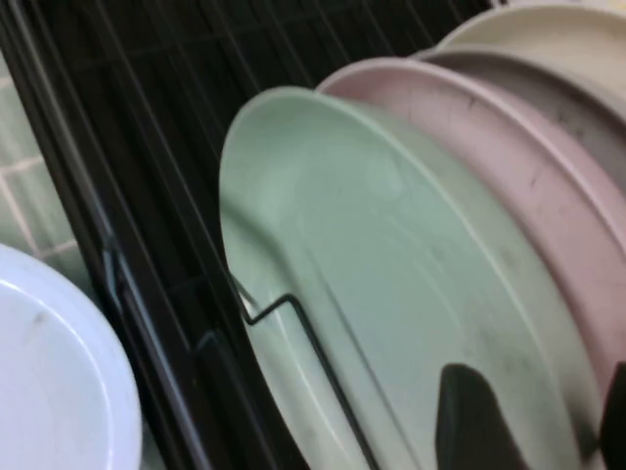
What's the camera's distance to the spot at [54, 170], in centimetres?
32.1 cm or so.

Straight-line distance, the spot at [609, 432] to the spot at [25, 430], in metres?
I'd say 0.252 m.

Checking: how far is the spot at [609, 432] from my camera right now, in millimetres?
About 115 mm from the camera.

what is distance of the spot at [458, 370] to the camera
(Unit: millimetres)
The depth is 108 mm.

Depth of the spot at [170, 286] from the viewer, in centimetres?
Estimated at 31.1 cm.

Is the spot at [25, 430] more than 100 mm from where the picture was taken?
Yes.

